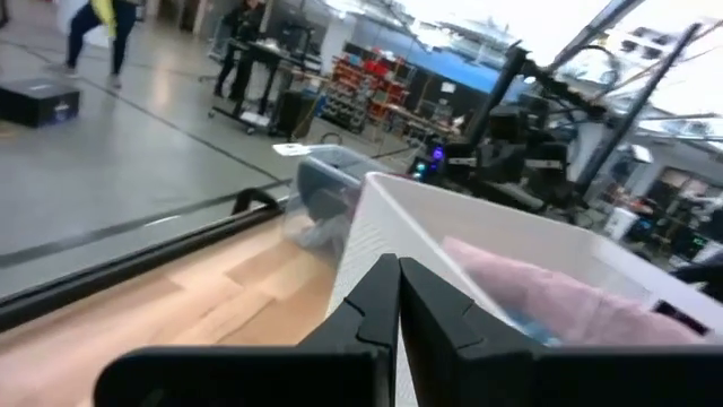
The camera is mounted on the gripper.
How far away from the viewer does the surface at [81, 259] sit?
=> 60.6 in
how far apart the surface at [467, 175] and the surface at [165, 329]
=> 18.5 in
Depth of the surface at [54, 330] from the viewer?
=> 11.9 in
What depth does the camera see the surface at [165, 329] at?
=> 13.6 in
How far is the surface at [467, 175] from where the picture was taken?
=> 23.6 in
